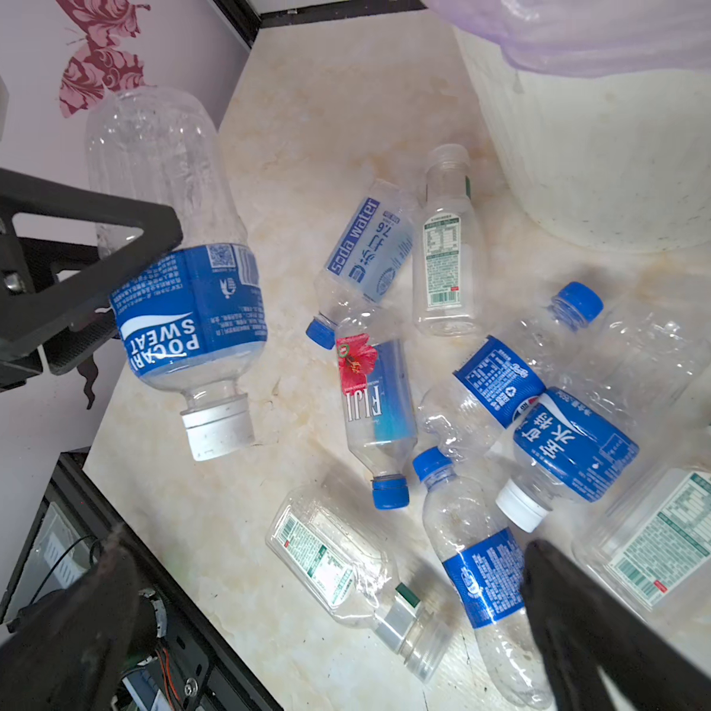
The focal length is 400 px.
Q: Scanning the photo from the right edge inward, does the white-labelled bottle at (322, 541) show up later than the blue-labelled bottle at (476, 401)?
A: Yes
Q: If you nudge a selection box from the white-labelled bottle at (322, 541) to the blue-labelled bottle at (476, 401) on this image using arrow keys, do you press left or right?
A: Right
Q: If you slide a card upward over the picture from the bottom, which of the white-labelled bottle at (322, 541) or the blue-labelled bottle at (476, 401) disappears later?
A: The blue-labelled bottle
